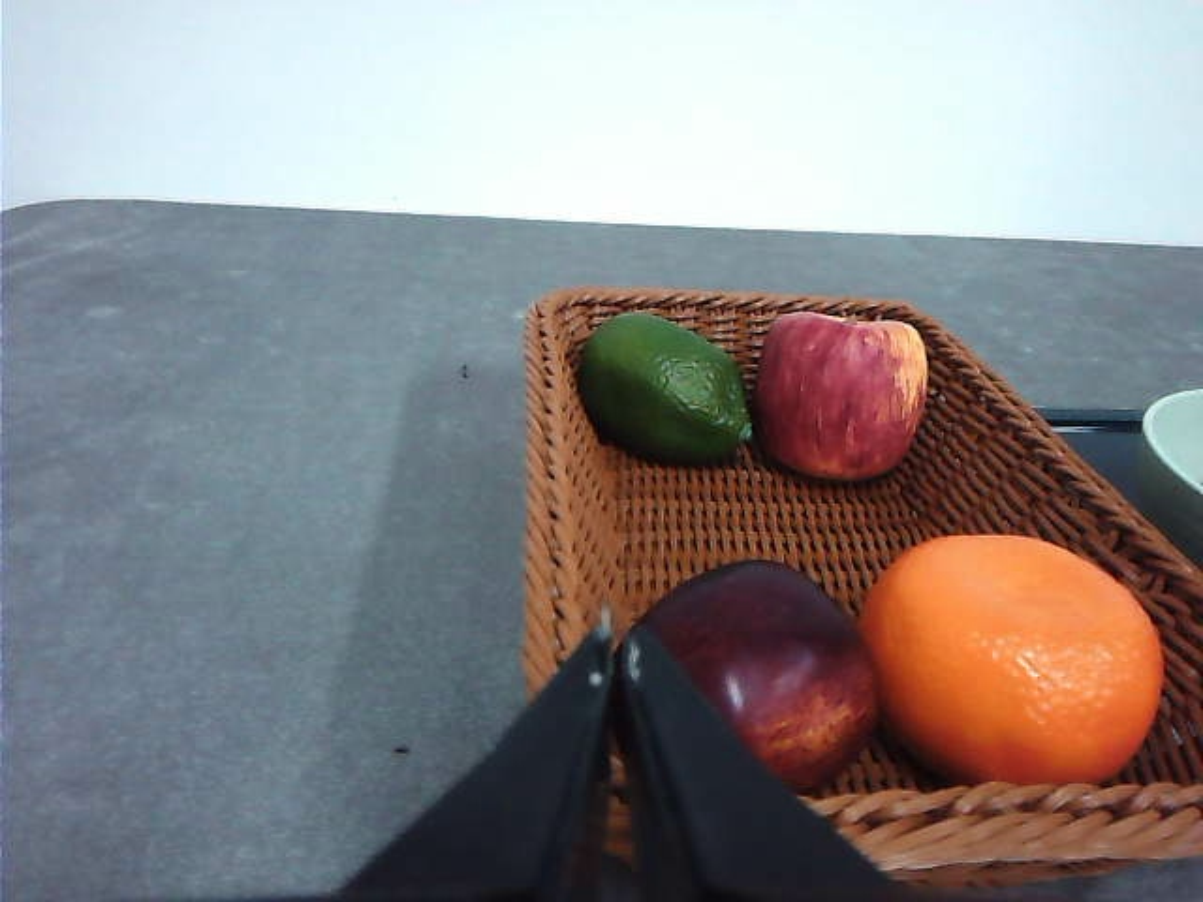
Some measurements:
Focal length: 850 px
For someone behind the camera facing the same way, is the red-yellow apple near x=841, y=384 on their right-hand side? yes
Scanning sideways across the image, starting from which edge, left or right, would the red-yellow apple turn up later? left
